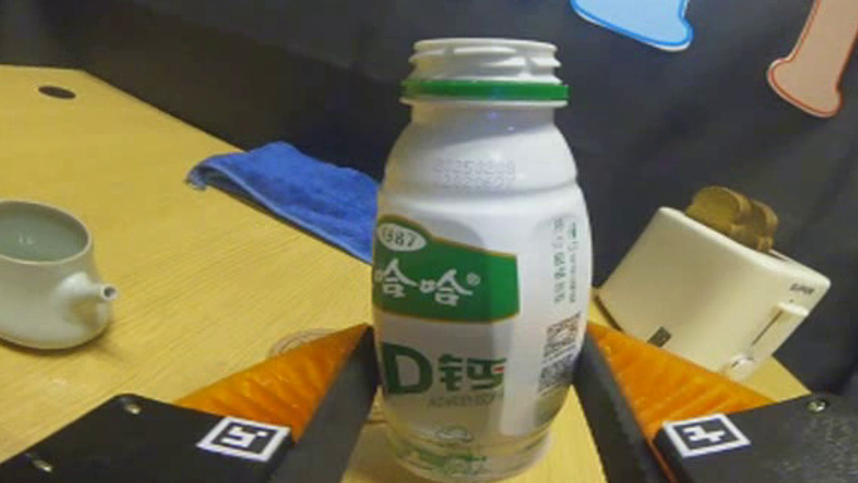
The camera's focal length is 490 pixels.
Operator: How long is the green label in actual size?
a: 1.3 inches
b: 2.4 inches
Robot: a
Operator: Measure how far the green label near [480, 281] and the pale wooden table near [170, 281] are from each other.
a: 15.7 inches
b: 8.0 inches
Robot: b
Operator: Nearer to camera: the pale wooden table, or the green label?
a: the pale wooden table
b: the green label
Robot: b
